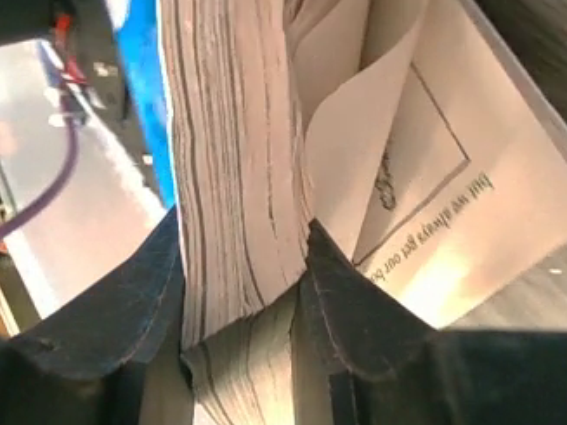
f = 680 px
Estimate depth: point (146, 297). about 9.4cm
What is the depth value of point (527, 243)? about 15.3cm
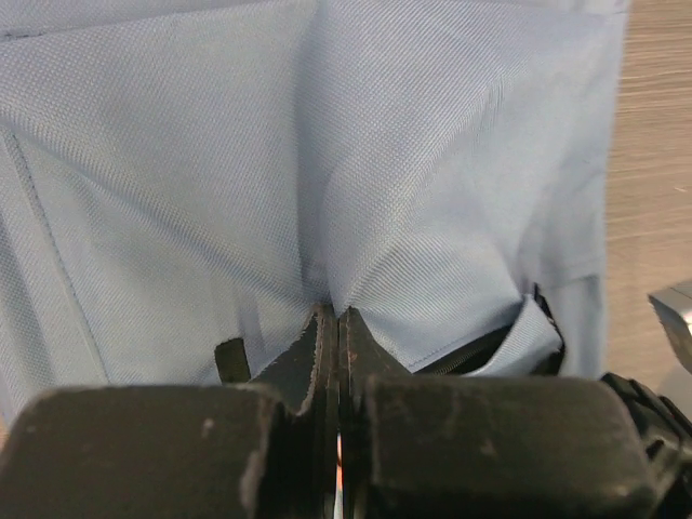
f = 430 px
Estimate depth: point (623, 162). about 31.6cm
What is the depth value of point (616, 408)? about 3.4cm
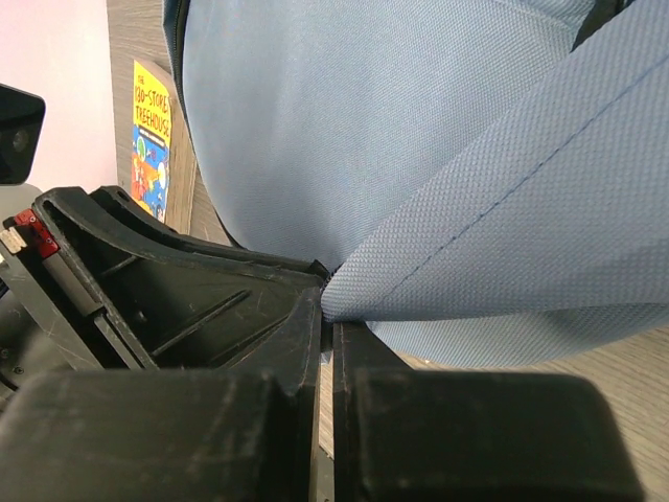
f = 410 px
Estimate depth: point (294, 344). about 9.4cm
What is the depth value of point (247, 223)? about 25.2cm
